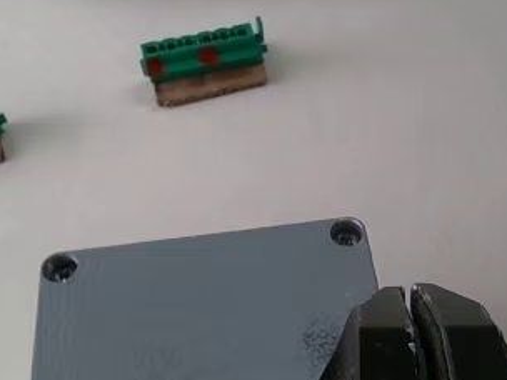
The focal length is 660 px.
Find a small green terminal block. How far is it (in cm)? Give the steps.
Location: (217, 62)
Edges: (146, 77), (265, 50)
Apparent size = √((265 − 146)² + (77 − 50)²) = 122 px
Real size ≈ 4.7 cm
Depth = focal length × real size / apparent size = 660 × 4.7 / 122 = 25.4 cm
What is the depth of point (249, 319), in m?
0.15
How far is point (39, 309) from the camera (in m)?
0.14
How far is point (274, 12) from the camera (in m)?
0.29
